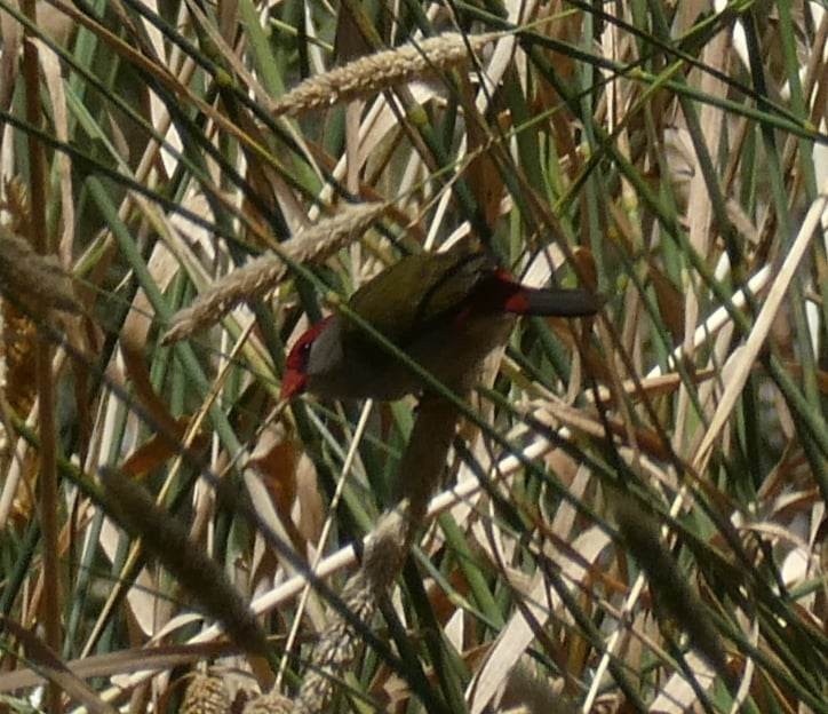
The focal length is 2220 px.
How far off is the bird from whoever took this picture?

767 millimetres

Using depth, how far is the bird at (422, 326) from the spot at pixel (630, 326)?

93 millimetres

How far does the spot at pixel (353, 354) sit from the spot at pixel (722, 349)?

136 millimetres

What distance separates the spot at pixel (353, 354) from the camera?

784 millimetres

